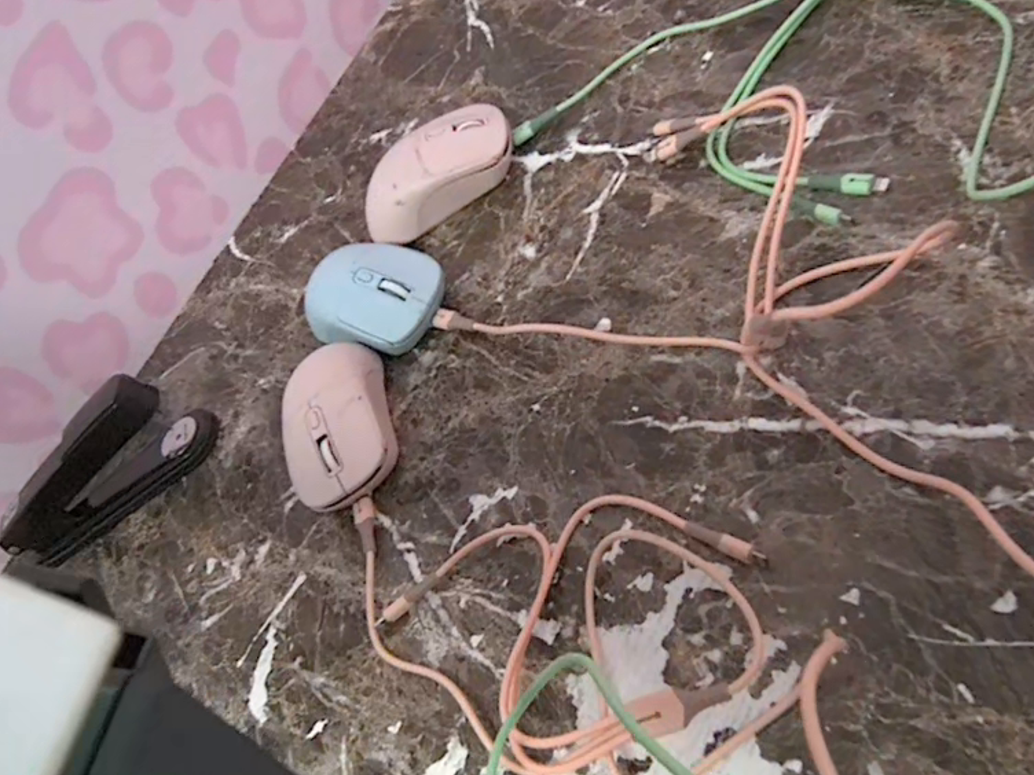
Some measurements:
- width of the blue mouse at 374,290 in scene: 5.7 centimeters
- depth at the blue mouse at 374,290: 52.9 centimeters
